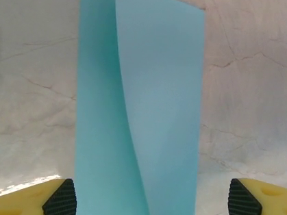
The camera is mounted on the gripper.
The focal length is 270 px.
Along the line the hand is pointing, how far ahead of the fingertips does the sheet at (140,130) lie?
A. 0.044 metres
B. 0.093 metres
B. 0.093 metres

